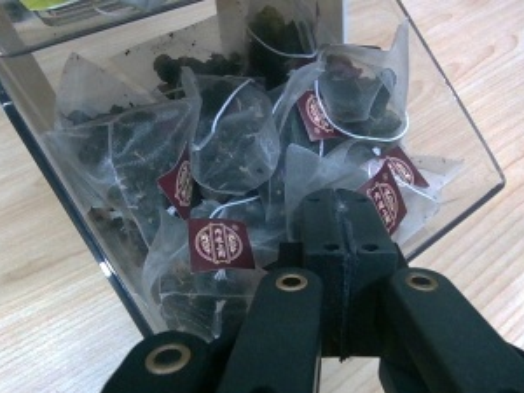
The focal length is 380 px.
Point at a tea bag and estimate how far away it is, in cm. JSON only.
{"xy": [234, 145], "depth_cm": 13.0}
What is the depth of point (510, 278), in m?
0.199
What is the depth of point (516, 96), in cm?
29.0
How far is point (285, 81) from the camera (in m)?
0.147
